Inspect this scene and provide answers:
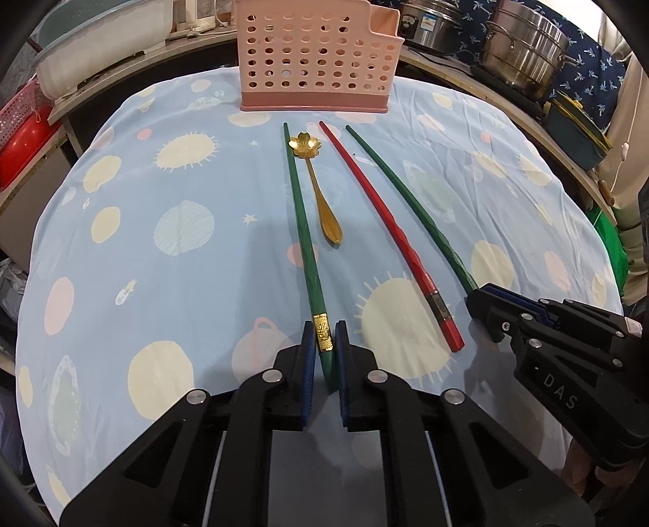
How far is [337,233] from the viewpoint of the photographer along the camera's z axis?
0.521ft

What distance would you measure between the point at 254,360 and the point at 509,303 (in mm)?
144

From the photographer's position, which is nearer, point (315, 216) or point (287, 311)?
point (287, 311)

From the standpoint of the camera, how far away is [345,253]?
0.508 feet

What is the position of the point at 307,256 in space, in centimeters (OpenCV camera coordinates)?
(-1.1, -0.4, 15.1)

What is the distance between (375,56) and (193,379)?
33.1 centimetres

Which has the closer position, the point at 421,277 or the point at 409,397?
the point at 409,397

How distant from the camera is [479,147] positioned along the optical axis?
0.257m

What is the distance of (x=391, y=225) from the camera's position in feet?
0.553

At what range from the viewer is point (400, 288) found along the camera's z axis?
147 millimetres

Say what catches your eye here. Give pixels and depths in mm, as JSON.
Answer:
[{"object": "pink perforated utensil holder", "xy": [316, 61], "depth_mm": 202}, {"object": "little gold flower spoon", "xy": [319, 194], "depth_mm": 179}]

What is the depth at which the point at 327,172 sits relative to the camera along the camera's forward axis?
0.633 ft

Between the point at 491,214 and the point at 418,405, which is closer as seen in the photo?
the point at 418,405

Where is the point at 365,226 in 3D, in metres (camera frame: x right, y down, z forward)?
(0.027, -0.026, 0.168)

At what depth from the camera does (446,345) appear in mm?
131

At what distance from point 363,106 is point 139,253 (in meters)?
0.283

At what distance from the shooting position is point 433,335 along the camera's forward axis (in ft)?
0.437
